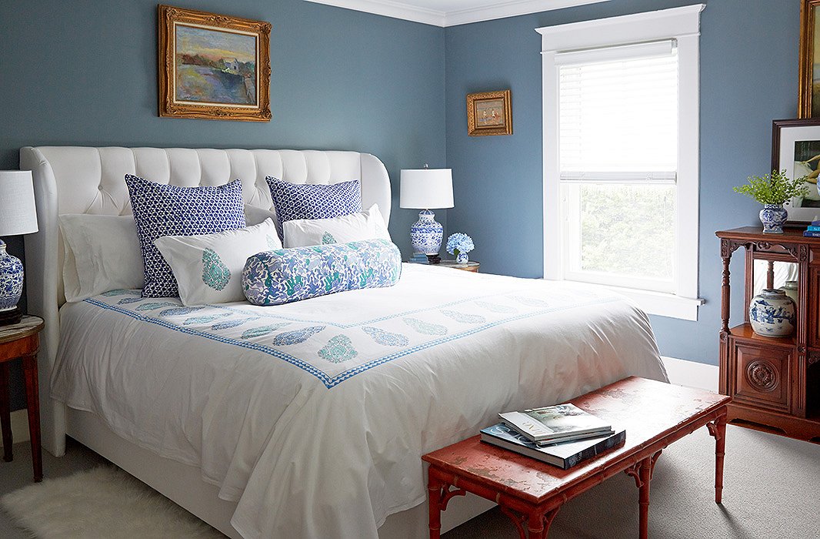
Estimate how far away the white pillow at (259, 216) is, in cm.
416.4
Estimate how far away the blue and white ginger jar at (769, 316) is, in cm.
376.2
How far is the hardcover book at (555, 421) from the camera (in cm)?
244.9
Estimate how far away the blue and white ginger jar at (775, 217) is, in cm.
375.8
